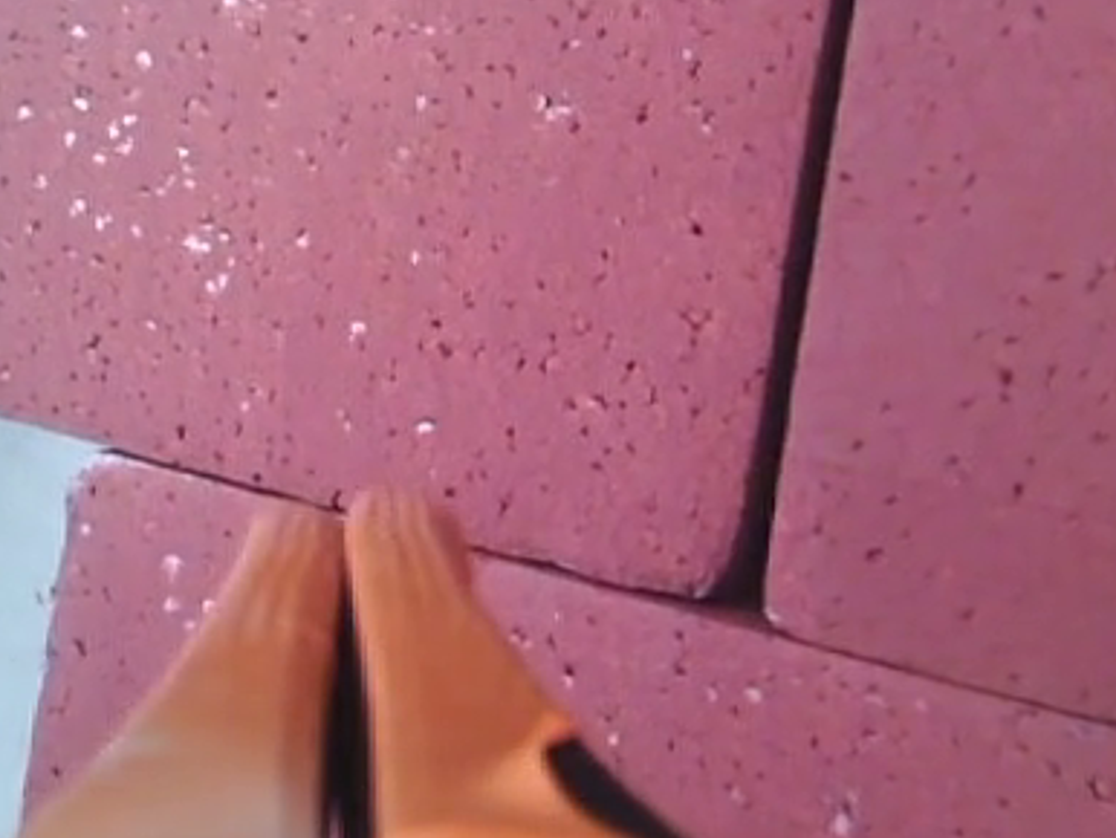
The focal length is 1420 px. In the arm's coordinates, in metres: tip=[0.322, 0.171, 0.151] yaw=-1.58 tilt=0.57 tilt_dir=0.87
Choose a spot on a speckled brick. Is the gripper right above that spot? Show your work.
Speckled brick: pixel (1033, 484)
Spot straight below the gripper: (666, 433)
Offset right in the image ≈ 0.052 m
Offset up in the image ≈ -0.003 m
Image right, in the arm's axes = (cos(yaw), sin(yaw)) = (cos(-1.58), sin(-1.58)) = (-0.009, -1.000)
Image up, in the arm's axes = (-sin(yaw), cos(yaw)) = (1.000, -0.009)
Move = offset right × image right + offset up × image up = 0.052 × (-0.009, -1.000) + (-0.003) × (1.000, -0.009) = (-0.003, -0.052) m
New position = tip + move = (0.322, 0.171) + (-0.003, -0.052) = (0.319, 0.119) m
Length of the move = √((-0.003)² + (-0.052)²) = 0.052 m
Lined up (within 0.02 m)? 0.052 ≥ 0.02, so no
